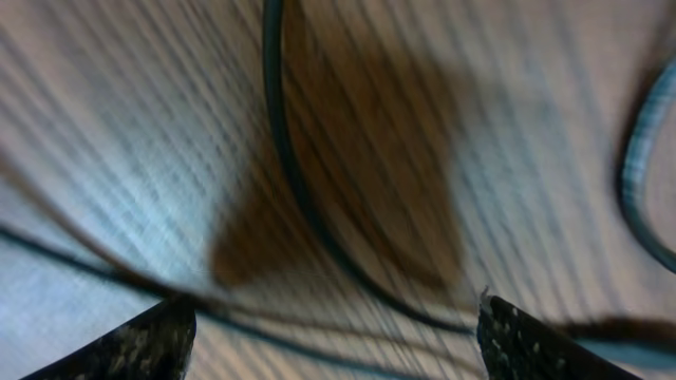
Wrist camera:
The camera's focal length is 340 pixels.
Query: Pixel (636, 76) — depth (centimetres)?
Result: ~8.6 centimeters
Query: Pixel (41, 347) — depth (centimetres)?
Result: ~11.4 centimeters
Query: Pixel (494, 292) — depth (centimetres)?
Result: ~11.1 centimeters
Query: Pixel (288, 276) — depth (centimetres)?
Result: ~10.5 centimeters
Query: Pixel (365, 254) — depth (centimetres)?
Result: ~10.3 centimeters
